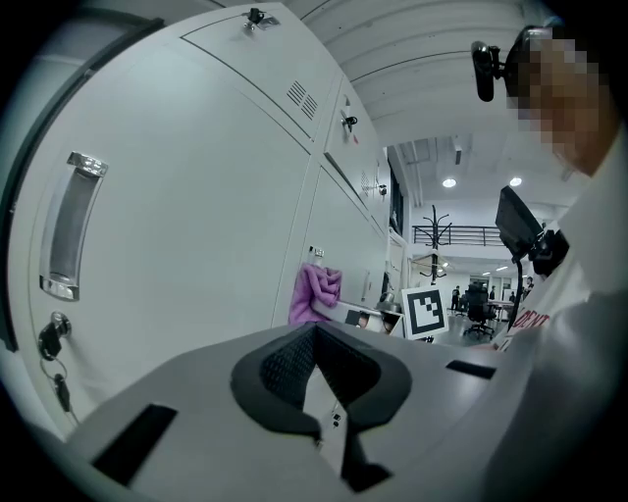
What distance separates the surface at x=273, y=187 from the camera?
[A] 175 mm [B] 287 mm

[A]

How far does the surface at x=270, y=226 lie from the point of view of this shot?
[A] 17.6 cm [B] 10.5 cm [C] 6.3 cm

[A]

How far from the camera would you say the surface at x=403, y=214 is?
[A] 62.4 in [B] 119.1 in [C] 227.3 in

[C]

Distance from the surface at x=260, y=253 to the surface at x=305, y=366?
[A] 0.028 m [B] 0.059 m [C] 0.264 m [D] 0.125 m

[D]

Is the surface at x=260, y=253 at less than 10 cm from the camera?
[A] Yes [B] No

[B]

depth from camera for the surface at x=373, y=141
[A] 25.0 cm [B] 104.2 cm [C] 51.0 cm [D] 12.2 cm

[C]

